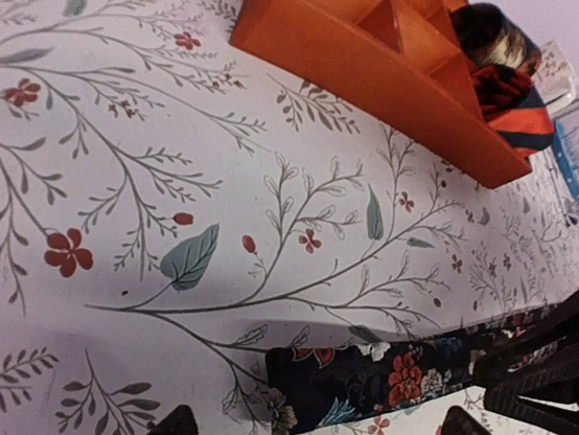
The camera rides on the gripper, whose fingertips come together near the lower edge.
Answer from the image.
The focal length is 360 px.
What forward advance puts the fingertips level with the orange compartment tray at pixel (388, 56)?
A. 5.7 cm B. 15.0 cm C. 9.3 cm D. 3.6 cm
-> B
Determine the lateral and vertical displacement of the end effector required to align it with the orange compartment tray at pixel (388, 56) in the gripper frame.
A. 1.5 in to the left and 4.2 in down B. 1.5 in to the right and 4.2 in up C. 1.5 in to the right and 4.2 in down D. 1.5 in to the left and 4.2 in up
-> B
